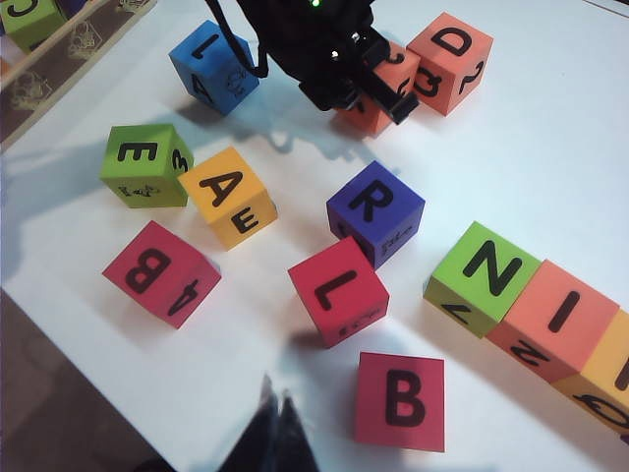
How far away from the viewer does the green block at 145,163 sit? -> 35 cm
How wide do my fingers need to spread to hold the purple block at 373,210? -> 7 cm
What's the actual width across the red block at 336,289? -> 5 cm
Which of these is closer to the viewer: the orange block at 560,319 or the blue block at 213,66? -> the orange block
